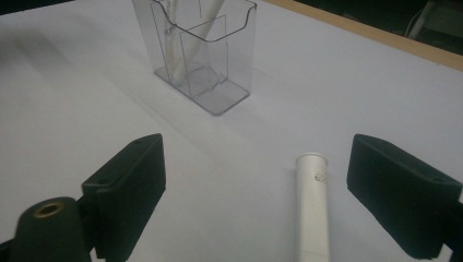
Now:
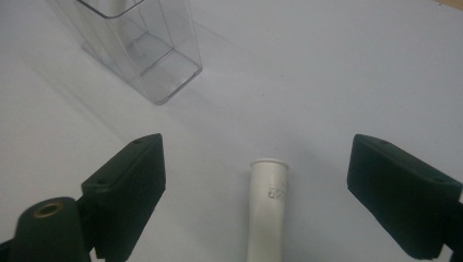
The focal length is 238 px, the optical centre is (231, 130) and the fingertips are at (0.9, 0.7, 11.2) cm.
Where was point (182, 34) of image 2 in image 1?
[236, 68]
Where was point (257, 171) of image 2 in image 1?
[303, 162]
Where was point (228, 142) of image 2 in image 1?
[274, 146]
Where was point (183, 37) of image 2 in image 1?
[236, 71]
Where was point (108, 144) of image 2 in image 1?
[176, 142]
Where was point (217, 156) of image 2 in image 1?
[266, 156]
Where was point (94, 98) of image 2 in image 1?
[164, 108]
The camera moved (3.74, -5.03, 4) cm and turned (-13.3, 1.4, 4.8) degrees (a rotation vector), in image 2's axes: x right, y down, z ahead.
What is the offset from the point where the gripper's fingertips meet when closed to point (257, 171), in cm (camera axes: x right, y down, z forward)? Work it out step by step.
In image 1: (303, 162)
Lens distortion: small
With the camera's turn undone = (303, 162) rotated by (13.3, -1.4, -4.8) degrees = (297, 101)
Parallax in y = 101 − 171 = -70 px
Pixels from centre = 101 − 130 = -29 px
Depth = (focal length × move down − pixels from centre × move ahead) / parallax = (238 × (-5.03) − (-29) × 4) / (-70) = (-1197.14 − (-116)) / (-70) = -1081.14 / (-70) = 15.4 cm
Right of the camera = (x − centre x) × depth / focal length = (257 − 231) × 15.4 / 238 = 1.7 cm
Down from the camera = (y − centre y) × depth / focal length = (171 − 130) × 15.4 / 238 = 2.7 cm
From the fingertips = (right, down, depth) − fingertips = (1.7, 2.7, 15.4) − (0.9, 0.7, 11.2) = (0.8, 2.0, 4.2) cm
Between the fingers? no
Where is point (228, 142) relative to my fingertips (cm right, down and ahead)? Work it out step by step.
In image 1: (274, 146)
Lens distortion: small
With the camera's turn undone = (274, 146) rotated by (13.3, -1.4, -4.8) degrees = (267, 87)
Parallax in y = 87 − 142 = -55 px
Pixels from centre = 87 − 130 = -43 px
Depth = (focal length × move down − pixels from centre × move ahead) / parallax = (238 × (-5.03) − (-43) × 4) / (-55) = (-1197.14 − (-172)) / (-55) = -1025.14 / (-55) = 18.6 cm
Right of the camera = (x − centre x) × depth / focal length = (228 − 231) × 18.6 / 238 = -0.2 cm
Down from the camera = (y − centre y) × depth / focal length = (142 − 130) × 18.6 / 238 = 0.9 cm
From the fingertips = (right, down, depth) − fingertips = (-0.2, 0.9, 18.6) − (0.9, 0.7, 11.2) = (-1.1, 0.2, 7.4) cm
Between the fingers? no
